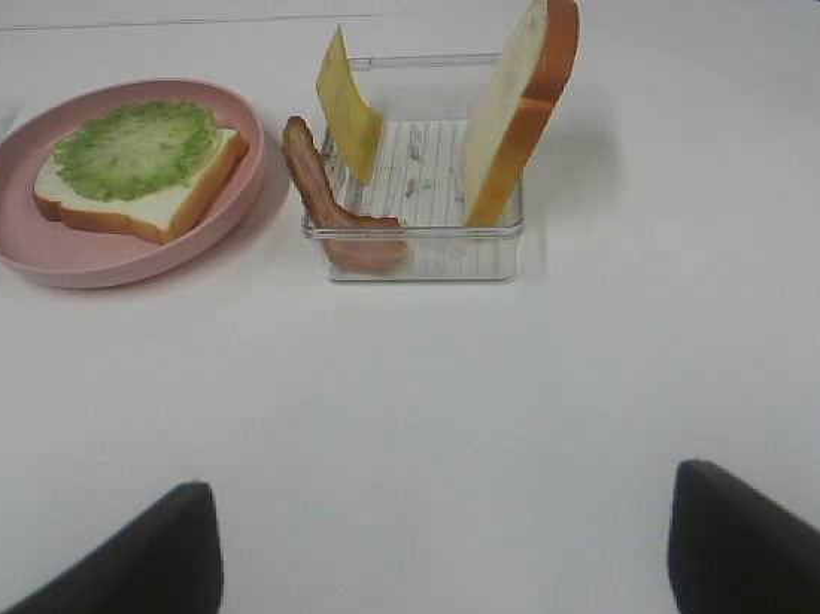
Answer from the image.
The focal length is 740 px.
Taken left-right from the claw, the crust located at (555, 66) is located 7.4 centimeters to the right.
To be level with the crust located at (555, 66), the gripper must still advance 32.8 centimeters.
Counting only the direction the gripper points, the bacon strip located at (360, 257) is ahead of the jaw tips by 34.6 centimeters.
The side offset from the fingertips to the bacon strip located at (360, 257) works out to 3.7 centimeters to the left.
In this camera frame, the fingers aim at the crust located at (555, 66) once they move up.
